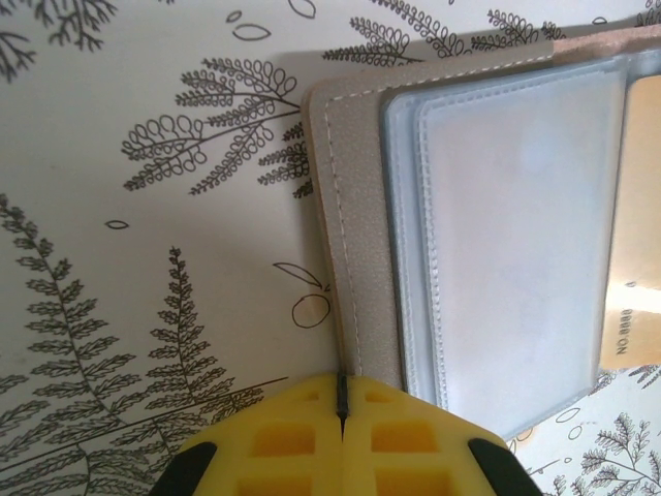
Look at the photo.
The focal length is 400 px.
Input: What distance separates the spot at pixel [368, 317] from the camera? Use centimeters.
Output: Its depth is about 8.4 cm.
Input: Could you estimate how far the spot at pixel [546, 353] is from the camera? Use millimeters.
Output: I'd estimate 108 mm.
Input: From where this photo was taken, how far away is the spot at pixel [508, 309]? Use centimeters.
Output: Close to 9.6 cm.
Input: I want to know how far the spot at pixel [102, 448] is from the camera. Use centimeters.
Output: About 7.7 cm.
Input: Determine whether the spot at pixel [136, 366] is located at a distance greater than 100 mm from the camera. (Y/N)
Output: N
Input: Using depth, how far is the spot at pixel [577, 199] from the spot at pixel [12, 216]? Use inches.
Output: About 4.5 in apart.
